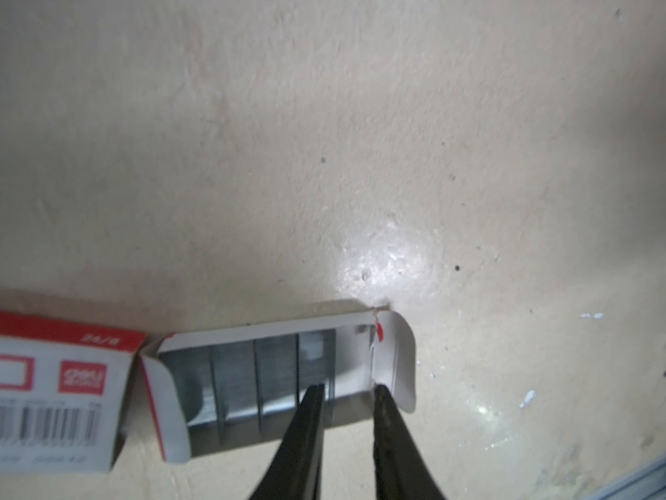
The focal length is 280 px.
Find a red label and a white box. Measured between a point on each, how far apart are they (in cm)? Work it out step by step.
Red label: at (81, 377), depth ≈ 7.3 cm
White box: at (45, 370), depth ≈ 7.0 cm
Offset in the image plane ≈ 0.7 cm
Depth offset = 7.3 − 7.0 = 0.3 cm
Distance = √(offset in the image plane² + depth offset²) = √(0.7² + 0.3²) = 0.8 cm
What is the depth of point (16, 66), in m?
0.062
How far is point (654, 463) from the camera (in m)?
0.202
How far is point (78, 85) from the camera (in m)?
0.065
